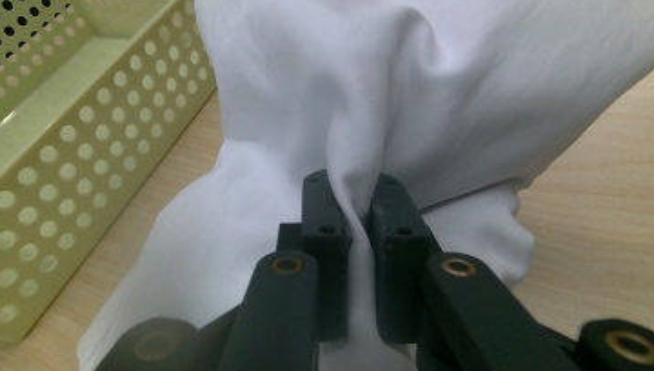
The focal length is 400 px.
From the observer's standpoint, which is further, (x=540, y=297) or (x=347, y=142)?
(x=540, y=297)

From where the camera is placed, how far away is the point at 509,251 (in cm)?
12.2

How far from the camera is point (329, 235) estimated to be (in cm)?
7.7

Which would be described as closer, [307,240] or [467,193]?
[307,240]

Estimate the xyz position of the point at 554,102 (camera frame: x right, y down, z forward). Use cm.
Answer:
(5.7, -2.1, 9.9)

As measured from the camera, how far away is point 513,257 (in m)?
0.12

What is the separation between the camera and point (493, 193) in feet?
0.41

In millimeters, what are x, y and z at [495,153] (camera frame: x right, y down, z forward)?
(47, -9, 113)

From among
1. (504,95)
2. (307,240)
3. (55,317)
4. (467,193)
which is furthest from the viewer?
(55,317)

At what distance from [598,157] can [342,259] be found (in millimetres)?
212

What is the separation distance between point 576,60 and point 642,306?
143 mm

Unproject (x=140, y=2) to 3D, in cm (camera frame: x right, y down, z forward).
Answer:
(-17.0, -16.7, 35.0)

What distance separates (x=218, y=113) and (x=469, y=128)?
235 millimetres

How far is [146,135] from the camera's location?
0.26 metres

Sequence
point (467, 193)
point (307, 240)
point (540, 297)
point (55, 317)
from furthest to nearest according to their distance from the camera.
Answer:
point (55, 317) → point (540, 297) → point (467, 193) → point (307, 240)

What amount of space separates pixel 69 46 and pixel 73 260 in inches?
10.34

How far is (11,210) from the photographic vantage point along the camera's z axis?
191 millimetres

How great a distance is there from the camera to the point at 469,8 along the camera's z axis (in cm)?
10.0

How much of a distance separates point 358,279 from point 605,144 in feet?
0.70

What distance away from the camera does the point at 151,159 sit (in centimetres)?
27.1

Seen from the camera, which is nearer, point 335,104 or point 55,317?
point 335,104

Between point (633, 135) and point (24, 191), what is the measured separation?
333mm

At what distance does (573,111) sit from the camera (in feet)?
0.33
